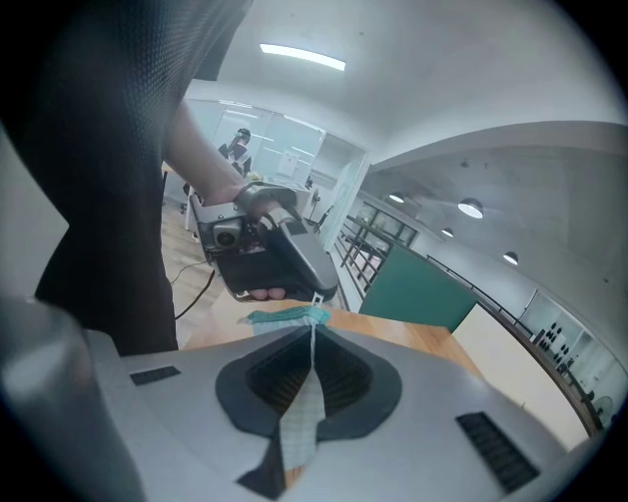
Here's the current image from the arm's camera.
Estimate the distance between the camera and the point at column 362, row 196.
436cm, roughly.
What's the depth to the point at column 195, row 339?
Approximately 22cm.
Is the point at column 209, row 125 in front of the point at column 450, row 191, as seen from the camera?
Yes.
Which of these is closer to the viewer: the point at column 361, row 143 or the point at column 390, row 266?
It looks like the point at column 390, row 266 is nearer.
